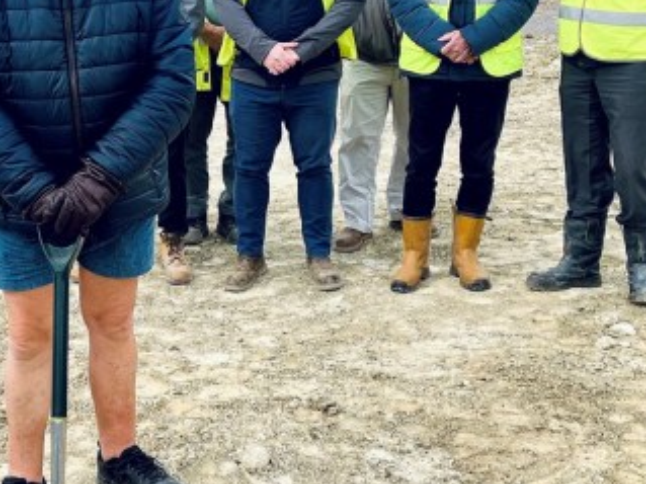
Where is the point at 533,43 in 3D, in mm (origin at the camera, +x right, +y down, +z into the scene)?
(2434, -2332, 13537)

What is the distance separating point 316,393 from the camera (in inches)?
159

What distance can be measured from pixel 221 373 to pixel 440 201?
282 cm

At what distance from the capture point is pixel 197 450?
142 inches

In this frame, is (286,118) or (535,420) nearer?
(535,420)

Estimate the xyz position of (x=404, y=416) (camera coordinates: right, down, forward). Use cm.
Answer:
(27, 59, 389)

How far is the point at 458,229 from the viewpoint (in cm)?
519

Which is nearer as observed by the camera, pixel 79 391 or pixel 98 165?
pixel 98 165

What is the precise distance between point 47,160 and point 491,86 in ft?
8.18

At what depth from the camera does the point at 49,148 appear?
2821 mm

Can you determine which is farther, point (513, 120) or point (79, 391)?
point (513, 120)

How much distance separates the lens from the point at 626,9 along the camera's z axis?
186 inches

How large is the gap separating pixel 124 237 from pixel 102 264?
3.7 inches

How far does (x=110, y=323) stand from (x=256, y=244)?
7.06 ft

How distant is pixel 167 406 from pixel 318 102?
5.43ft

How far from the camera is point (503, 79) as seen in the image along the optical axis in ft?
15.9

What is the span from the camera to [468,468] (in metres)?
3.56

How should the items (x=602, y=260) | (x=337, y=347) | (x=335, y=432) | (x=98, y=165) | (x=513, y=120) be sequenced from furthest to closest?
1. (x=513, y=120)
2. (x=602, y=260)
3. (x=337, y=347)
4. (x=335, y=432)
5. (x=98, y=165)

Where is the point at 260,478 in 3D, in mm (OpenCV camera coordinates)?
(-195, 726, 3447)

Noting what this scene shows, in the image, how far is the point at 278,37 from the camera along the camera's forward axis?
4.90m

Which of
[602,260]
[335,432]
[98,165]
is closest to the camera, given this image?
[98,165]

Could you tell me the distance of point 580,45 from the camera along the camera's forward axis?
4861 mm

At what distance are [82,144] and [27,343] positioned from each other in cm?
56
